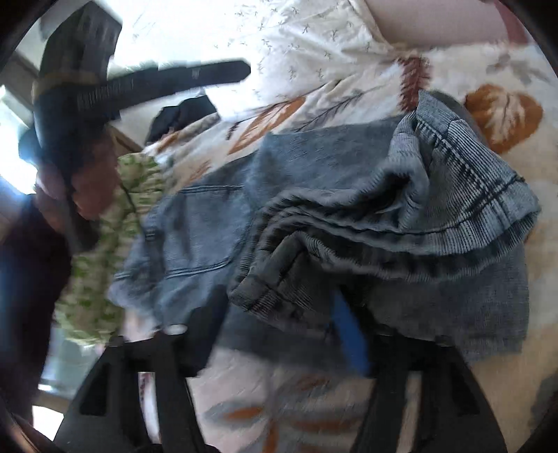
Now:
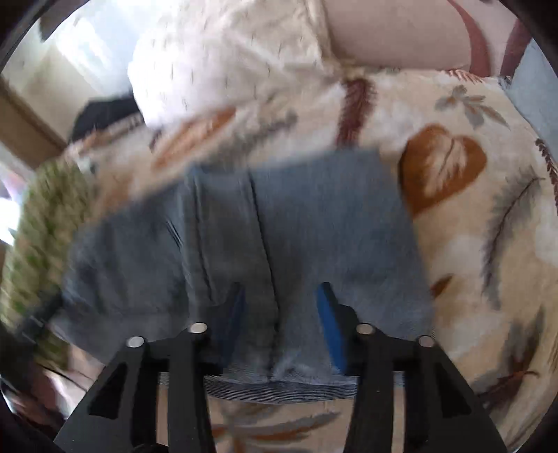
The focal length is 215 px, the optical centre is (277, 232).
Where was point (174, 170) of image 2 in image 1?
[250, 149]
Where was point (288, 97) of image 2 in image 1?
[352, 79]
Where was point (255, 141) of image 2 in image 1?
[325, 114]
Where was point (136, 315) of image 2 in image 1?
[196, 272]
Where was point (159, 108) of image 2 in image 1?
[232, 104]
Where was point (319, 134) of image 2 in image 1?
[384, 102]
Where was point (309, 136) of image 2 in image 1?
[375, 104]
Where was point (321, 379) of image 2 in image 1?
hidden
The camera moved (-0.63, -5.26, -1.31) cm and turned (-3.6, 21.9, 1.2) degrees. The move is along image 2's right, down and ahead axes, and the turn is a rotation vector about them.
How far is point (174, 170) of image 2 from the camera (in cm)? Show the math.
In image 1: (250, 149)
Lens distortion: too large to triangulate
Depth by eye ≈ 27.8 cm
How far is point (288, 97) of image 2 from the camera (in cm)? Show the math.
In image 1: (352, 79)
Lens distortion: too large to triangulate
Depth by eye ≈ 27.6 cm
